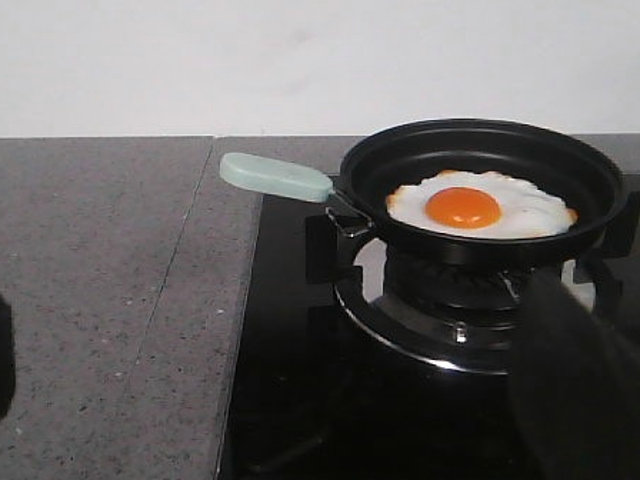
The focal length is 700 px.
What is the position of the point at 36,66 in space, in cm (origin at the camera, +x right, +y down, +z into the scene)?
(-28.2, -17.2, 67.6)

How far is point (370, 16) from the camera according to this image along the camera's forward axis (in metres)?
0.653

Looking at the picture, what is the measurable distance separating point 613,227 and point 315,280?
20.2 centimetres

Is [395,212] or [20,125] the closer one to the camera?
[395,212]

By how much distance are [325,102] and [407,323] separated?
334 millimetres

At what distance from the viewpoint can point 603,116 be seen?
2.330 ft

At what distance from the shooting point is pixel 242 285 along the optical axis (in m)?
0.489

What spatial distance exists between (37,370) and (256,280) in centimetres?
15.1

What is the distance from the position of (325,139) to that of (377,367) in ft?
1.152

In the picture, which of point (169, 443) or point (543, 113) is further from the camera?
point (543, 113)

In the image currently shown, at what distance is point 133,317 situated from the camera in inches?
18.02

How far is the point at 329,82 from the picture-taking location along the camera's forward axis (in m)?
0.689

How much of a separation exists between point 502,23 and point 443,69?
67 mm

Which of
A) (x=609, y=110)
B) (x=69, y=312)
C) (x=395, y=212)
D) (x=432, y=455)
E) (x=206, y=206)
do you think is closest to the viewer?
(x=432, y=455)

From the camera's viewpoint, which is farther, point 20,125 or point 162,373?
point 20,125

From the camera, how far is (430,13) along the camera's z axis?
653 millimetres

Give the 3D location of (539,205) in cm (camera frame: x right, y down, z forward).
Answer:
(13.1, -2.1, 42.7)

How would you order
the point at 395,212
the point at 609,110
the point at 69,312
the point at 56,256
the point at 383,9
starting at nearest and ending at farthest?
the point at 395,212 < the point at 69,312 < the point at 56,256 < the point at 383,9 < the point at 609,110

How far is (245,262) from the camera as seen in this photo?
1.688ft

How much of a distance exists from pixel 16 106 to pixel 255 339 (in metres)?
0.427

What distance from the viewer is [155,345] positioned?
0.434 m

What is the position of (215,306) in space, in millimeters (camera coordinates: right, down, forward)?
(-70, 44, 469)

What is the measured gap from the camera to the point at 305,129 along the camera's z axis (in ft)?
2.351
